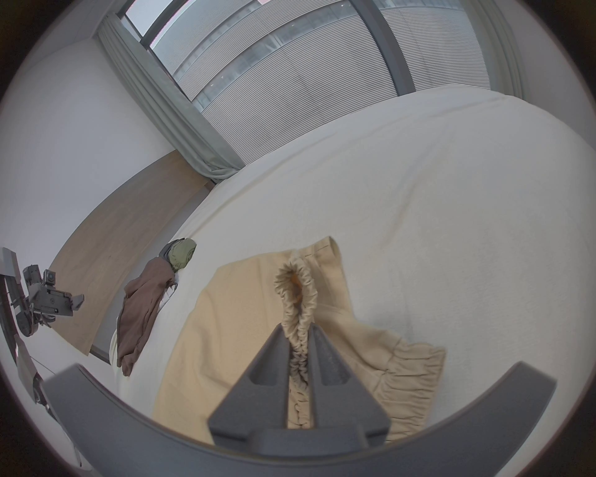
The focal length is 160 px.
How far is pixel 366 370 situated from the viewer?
0.269 feet

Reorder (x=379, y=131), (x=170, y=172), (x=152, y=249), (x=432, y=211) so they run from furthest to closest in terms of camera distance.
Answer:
(x=170, y=172) > (x=152, y=249) > (x=379, y=131) > (x=432, y=211)

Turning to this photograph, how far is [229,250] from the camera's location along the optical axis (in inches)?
12.38

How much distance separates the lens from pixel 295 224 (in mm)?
254

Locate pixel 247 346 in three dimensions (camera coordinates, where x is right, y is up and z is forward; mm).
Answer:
(-40, -86, 111)

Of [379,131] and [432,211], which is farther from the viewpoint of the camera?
[379,131]

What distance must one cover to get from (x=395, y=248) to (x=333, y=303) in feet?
0.256

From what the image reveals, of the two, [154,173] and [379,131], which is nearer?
[379,131]

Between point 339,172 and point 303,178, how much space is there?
96 mm

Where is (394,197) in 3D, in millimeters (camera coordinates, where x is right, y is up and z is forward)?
(123, 53, 183)

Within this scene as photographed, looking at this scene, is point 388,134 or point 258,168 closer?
point 388,134

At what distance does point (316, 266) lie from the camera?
0.164 meters

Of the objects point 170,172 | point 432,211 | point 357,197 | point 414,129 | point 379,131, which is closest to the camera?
point 432,211

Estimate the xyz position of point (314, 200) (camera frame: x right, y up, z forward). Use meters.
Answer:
(0.029, 0.066, 0.271)

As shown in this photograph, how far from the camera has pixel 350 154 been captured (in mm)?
334

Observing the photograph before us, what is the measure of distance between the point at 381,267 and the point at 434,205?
0.098m

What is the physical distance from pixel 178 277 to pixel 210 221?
23.6 cm

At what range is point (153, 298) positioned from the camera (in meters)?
0.324

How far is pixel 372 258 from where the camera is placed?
0.147m

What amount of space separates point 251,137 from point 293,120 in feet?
1.122

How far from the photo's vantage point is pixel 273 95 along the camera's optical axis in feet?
2.838

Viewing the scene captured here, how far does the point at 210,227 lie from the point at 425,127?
26.24 inches

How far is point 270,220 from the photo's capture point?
1.014 ft
